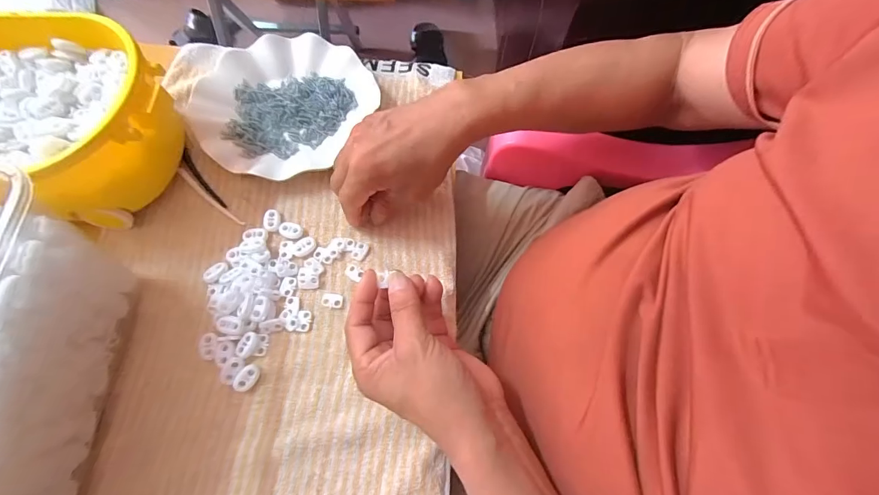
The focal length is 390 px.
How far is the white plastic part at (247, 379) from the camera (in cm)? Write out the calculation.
Opposite edges: (256, 365), (236, 391)
Actual size ≈ 2.7 cm
Apparent size = √((256 − 236)² + (391 − 365)²) = 33 px
Distance = focal length × actual size ÷ apparent size = 390 × 2.7 ÷ 33 = 31.9 cm
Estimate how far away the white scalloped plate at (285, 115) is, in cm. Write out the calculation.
Opposite edges: (165, 87), (380, 89)
Actual size ≈ 23.0 cm
Apparent size = √((380 − 165)² + (89 − 87)²) = 215 px
Distance = focal length × actual size ÷ apparent size = 390 × 23.0 ÷ 215 = 41.7 cm
